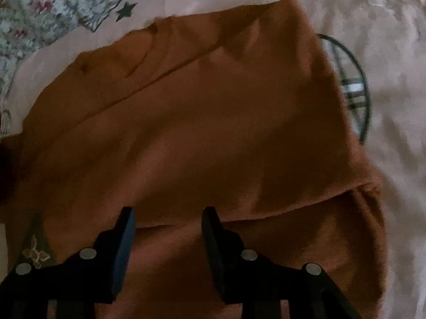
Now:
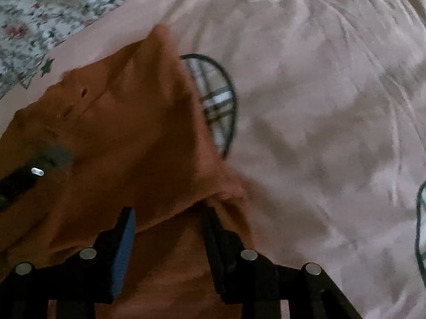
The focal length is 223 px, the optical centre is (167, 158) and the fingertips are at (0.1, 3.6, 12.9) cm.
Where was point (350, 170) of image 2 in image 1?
out of view
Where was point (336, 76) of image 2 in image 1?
out of view
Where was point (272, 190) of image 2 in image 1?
[398, 189]
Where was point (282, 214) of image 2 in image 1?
[404, 213]
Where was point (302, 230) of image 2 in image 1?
[415, 230]
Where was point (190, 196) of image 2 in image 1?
[340, 182]
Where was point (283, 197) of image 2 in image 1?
[406, 197]
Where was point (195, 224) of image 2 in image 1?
[334, 212]
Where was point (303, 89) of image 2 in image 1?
[419, 103]
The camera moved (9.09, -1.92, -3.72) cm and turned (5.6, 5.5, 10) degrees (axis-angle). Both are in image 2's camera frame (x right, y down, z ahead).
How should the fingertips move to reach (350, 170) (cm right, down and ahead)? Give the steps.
Match in image 1: out of view, so can't triangulate
Depth by eye: about 11.9 cm
Right of the camera: about 13.0 cm
Down from the camera: about 0.9 cm
Offset = (right, down, depth) - fingertips = (13.0, 0.9, 11.9) - (0.1, 3.6, 12.9) = (12.9, -2.7, -1.0) cm
Would the fingertips close on that exact spot? no
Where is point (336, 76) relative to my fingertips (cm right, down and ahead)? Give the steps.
Match in image 1: out of view, so can't triangulate
Depth by eye: about 14.0 cm
Right of the camera: about 14.4 cm
Down from the camera: about -7.0 cm
Offset = (right, down, depth) - fingertips = (14.4, -7.0, 14.0) - (0.1, 3.6, 12.9) = (14.3, -10.6, 1.1) cm
Would the fingertips close on that exact spot? no
